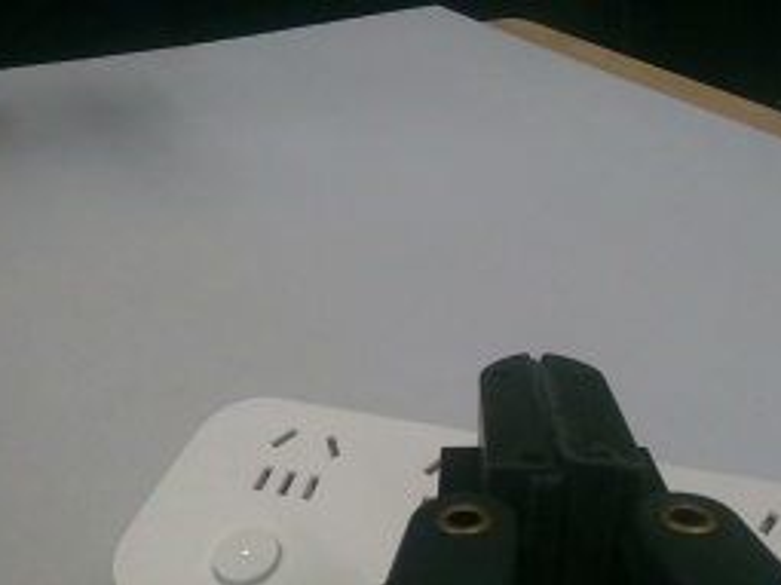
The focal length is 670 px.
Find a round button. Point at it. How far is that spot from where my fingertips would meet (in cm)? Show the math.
Where the fingertips would meet: pixel (517, 418), depth ≈ 11.2 cm
Round button: pixel (243, 552), depth ≈ 15.2 cm
Forward = object depth - fingertip depth = 15.2 - 11.2 = 4.0 cm
Right of the fingertips ≈ -5.9 cm
Down from the fingertips ≈ 3.4 cm
Straight-line distance = √(forward² + right² + down²) = √(4.0² + (-5.9)² + 3.4²) = 7.9 cm
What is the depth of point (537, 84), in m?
0.49
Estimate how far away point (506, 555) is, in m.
0.07
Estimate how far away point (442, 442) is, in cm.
18.3
